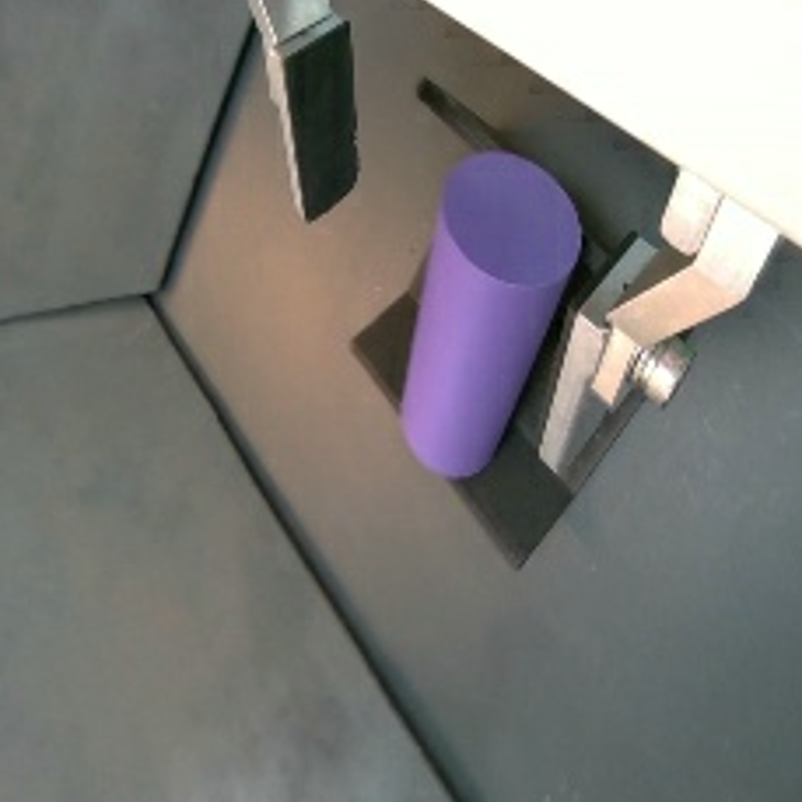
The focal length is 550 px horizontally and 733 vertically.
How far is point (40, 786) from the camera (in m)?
0.306
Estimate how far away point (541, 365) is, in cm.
26.5
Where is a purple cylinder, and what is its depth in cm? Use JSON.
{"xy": [509, 239], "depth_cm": 18.2}
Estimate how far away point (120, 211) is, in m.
0.384
